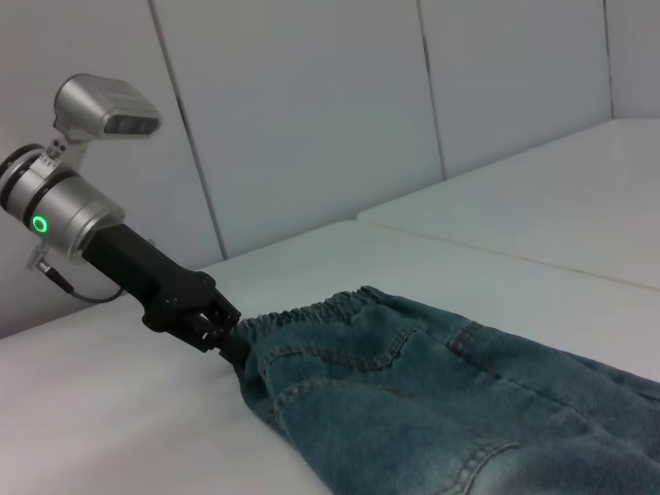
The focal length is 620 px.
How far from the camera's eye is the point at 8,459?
0.472 m

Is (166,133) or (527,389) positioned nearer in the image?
(527,389)

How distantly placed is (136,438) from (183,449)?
0.161ft

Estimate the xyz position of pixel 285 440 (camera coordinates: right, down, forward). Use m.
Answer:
(-0.034, 0.128, 0.416)

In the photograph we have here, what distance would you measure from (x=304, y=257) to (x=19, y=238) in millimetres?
343

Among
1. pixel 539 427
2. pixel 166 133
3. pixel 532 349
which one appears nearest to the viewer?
pixel 539 427

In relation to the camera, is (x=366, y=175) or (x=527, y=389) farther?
(x=366, y=175)

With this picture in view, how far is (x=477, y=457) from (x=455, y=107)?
77.8 centimetres

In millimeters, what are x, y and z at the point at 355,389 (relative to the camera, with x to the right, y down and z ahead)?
(13, 92, 410)

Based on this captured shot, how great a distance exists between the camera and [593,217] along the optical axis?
70.6cm

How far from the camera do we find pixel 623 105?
1.149 meters

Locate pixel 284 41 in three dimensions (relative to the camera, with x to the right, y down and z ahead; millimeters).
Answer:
(-71, -283, 858)

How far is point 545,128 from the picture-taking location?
111.1cm

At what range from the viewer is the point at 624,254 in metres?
0.589

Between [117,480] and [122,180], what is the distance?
1.522 ft

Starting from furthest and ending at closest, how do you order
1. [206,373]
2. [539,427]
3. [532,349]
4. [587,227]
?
[587,227] → [206,373] → [532,349] → [539,427]

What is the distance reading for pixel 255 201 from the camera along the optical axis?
2.891 feet

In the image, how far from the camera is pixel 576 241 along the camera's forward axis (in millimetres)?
643

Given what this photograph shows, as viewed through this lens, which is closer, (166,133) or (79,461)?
(79,461)

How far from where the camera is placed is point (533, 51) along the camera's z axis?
106.7 centimetres

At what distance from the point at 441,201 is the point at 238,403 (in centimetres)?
52.4

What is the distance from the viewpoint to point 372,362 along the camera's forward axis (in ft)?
1.529

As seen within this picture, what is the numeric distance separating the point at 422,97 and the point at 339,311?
549mm
